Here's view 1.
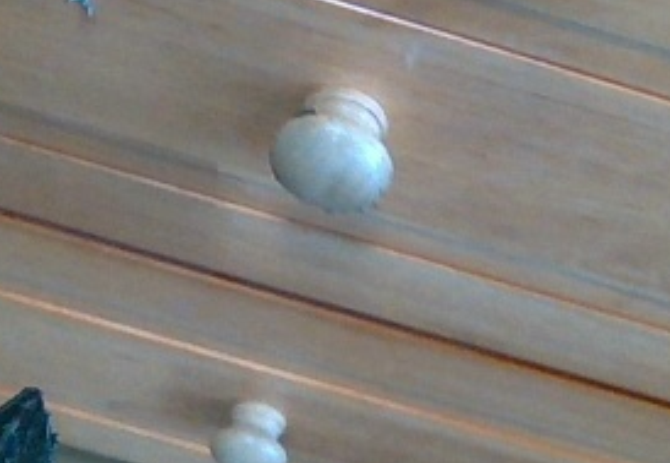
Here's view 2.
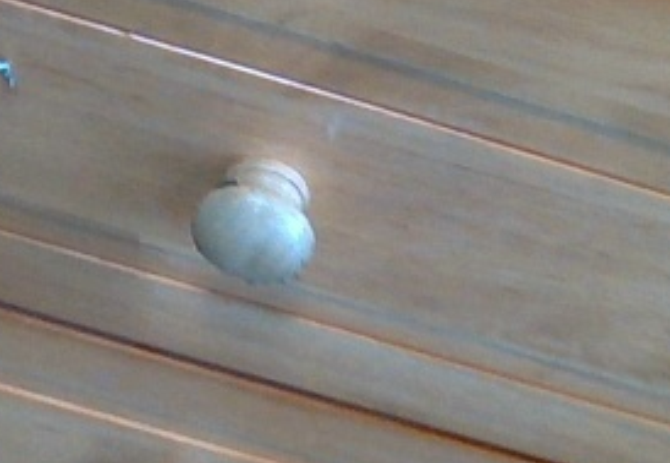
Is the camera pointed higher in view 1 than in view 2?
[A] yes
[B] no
B
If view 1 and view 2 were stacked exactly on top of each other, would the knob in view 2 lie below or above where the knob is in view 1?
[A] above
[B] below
B
